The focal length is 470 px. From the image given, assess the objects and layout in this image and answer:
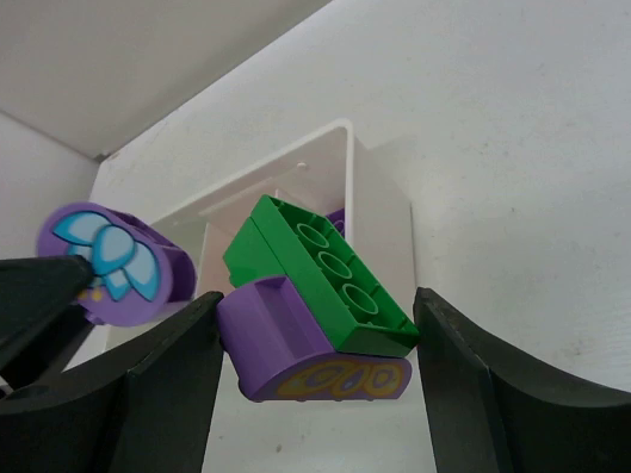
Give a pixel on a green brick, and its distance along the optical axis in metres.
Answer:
[317,265], 0.140 metres

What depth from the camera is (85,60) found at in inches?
27.79

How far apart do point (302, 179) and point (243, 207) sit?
0.066 meters

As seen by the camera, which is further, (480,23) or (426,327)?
(480,23)

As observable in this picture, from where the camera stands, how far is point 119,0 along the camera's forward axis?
1.992 ft

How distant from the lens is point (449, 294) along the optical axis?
308 mm

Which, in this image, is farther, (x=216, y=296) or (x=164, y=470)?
(x=216, y=296)

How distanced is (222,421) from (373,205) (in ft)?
0.787

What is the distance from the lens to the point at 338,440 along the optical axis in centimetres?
32.1

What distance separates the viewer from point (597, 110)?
0.945 ft

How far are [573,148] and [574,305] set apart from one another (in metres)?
0.102

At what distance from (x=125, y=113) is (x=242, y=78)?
0.279 metres

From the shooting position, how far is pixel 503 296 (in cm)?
28.2

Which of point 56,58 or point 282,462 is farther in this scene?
point 56,58

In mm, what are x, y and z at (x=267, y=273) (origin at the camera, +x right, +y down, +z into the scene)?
(-15, 11, 146)

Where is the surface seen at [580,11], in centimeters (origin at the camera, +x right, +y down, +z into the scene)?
(18.9, -16.1, 32.4)

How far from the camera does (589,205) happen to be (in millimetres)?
269

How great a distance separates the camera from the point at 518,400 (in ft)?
0.210
